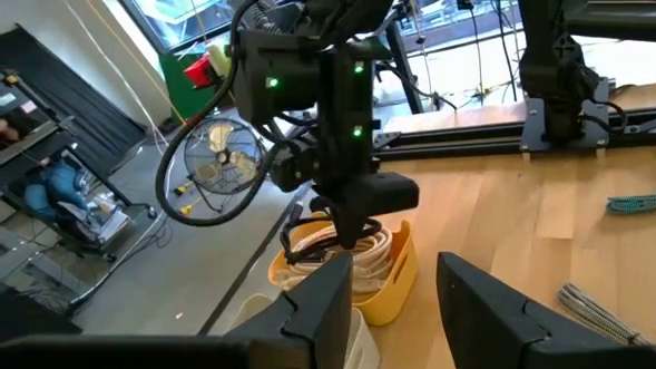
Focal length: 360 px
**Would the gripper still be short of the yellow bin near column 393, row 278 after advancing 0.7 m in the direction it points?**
no

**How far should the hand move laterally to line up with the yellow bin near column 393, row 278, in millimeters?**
32 mm right

